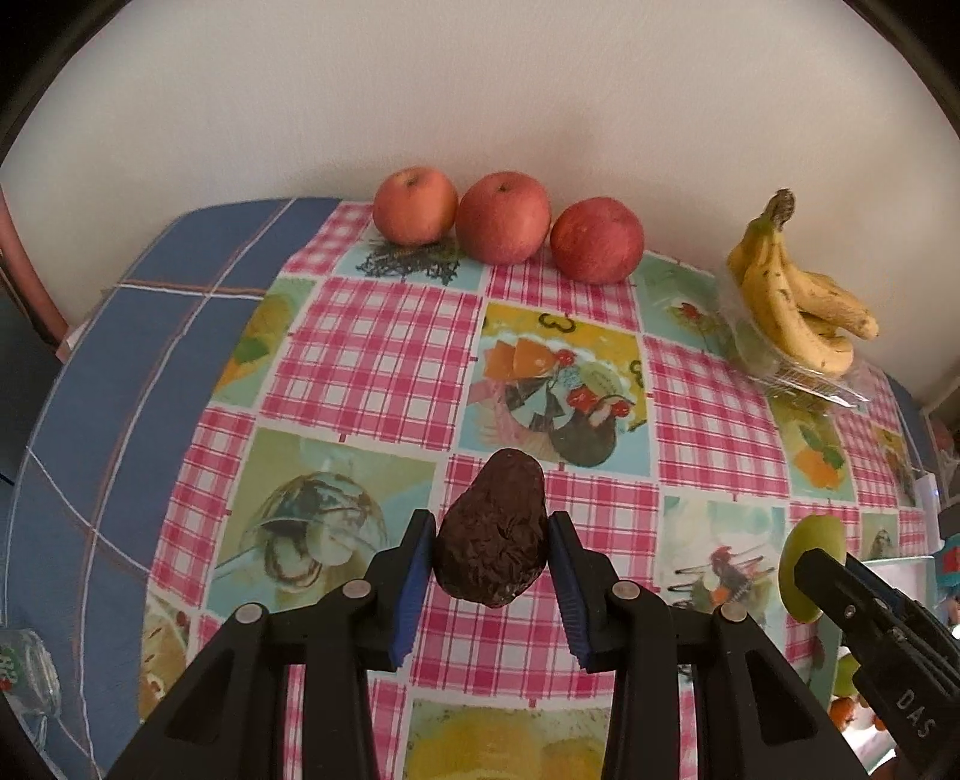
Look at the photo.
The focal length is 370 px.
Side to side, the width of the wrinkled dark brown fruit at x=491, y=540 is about 3 cm.
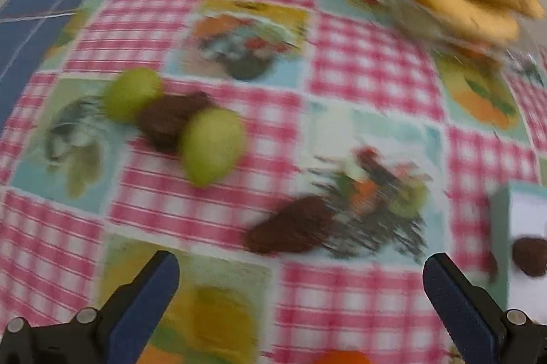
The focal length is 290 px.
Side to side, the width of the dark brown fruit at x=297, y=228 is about 3 cm.
